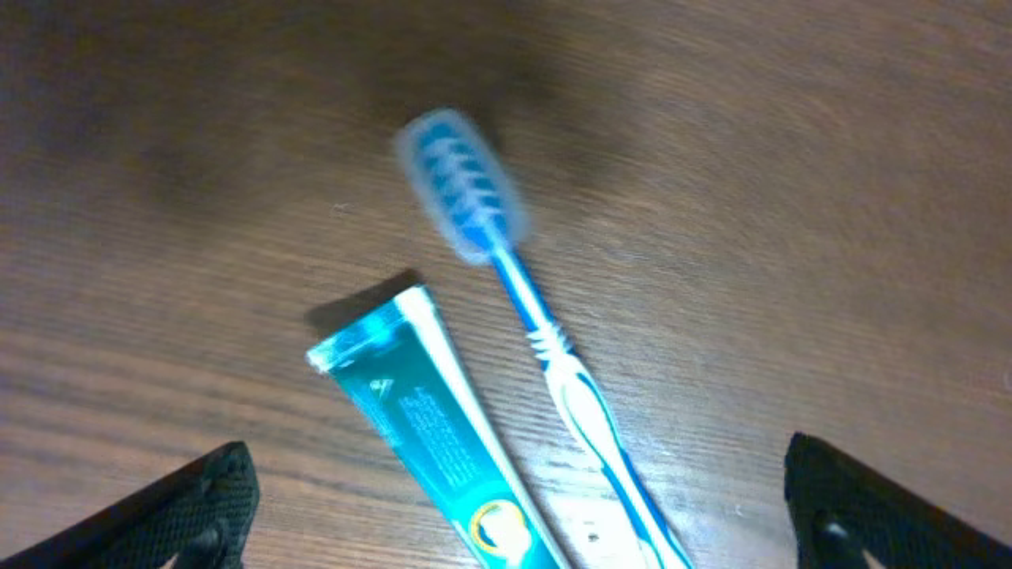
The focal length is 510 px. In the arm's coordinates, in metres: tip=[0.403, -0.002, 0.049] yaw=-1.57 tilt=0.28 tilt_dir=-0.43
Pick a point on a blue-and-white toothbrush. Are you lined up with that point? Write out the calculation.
Blue-and-white toothbrush: at (462, 184)
Spot straight below the gripper: (479, 368)
Offset right in the image: about -0.006 m
Offset up in the image: about 0.052 m
Image right, in the arm's axes = (cos(yaw), sin(yaw)) = (cos(-1.57), sin(-1.57)) = (0.001, -1.000)
Image up, in the arm's axes = (-sin(yaw), cos(yaw)) = (1.000, 0.001)
Move = offset right * image right + offset up * image up = -0.006 * (0.001, -1.000) + 0.052 * (1.000, 0.001) = (0.052, 0.006) m
Goal = tip + move = (0.403, -0.002) + (0.052, 0.006) = (0.455, 0.004) m
Length of the move = sqrt(0.052^2 + 0.006^2) = 0.052 m
Lined up (within 0.02 m)? 0.052 >= 0.02, so no
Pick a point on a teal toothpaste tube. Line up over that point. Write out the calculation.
Teal toothpaste tube: at (388, 357)
Spot straight below the gripper: (479, 368)
Offset right in the image: about -0.025 m
Offset up in the image: about 0.006 m
Image right, in the arm's axes = (cos(yaw), sin(yaw)) = (cos(-1.57), sin(-1.57)) = (0.001, -1.000)
Image up, in the arm's axes = (-sin(yaw), cos(yaw)) = (1.000, 0.001)
Move = offset right * image right + offset up * image up = -0.025 * (0.001, -1.000) + 0.006 * (1.000, 0.001) = (0.006, 0.025) m
Goal = tip + move = (0.403, -0.002) + (0.006, 0.025) = (0.409, 0.023) m
Length of the move = sqrt(0.006^2 + 0.025^2) = 0.026 m
Lined up before the move (within 0.02 m)? 0.026 >= 0.02, so no
